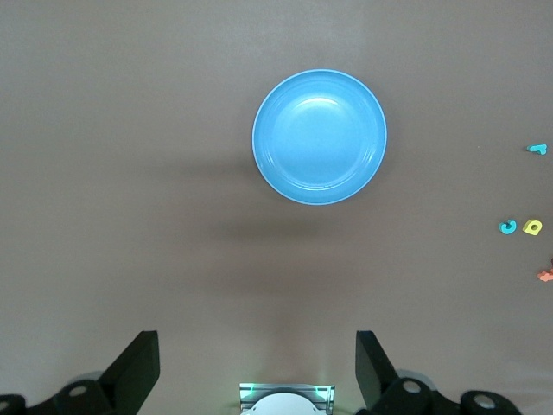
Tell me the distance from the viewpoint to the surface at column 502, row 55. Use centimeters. Its depth is about 47.5 centimeters.
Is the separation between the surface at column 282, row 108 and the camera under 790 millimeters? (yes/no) Yes.
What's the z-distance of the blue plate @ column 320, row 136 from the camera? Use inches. I'd estimate 20.0 inches.
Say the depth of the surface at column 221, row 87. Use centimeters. I'd say 48.7 centimeters.
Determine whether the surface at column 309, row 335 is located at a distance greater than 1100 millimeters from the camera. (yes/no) No.
